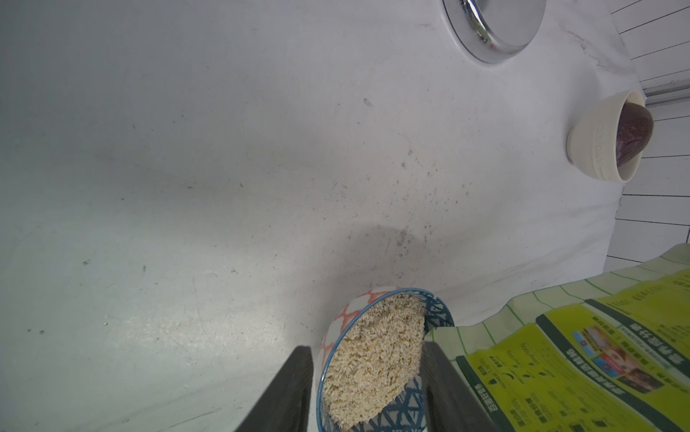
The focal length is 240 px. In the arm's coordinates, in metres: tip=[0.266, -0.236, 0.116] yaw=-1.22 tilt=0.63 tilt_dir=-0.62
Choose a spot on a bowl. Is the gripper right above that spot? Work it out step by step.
Bowl: at (590, 144)
Where the gripper would land: (287, 274)
Error right in the picture ≈ 0.389 m
Error up in the picture ≈ 0.109 m
Picture right, in the arm's axes = (cos(yaw), sin(yaw)) = (cos(-1.22), sin(-1.22)) = (0.344, -0.939)
Picture up, in the arm's axes = (-sin(yaw), cos(yaw)) = (0.939, 0.344)
Move = error right * picture right + error up * picture up = 0.389 * (0.344, -0.939) + 0.109 * (0.939, 0.344) = (0.236, -0.328) m
Goal = tip + move = (0.266, -0.236) + (0.236, -0.328) = (0.502, -0.564) m
Length of the move = sqrt(0.236^2 + (-0.328)^2) = 0.404 m
Lined up (within 0.02 m)? 0.404 >= 0.02, so no
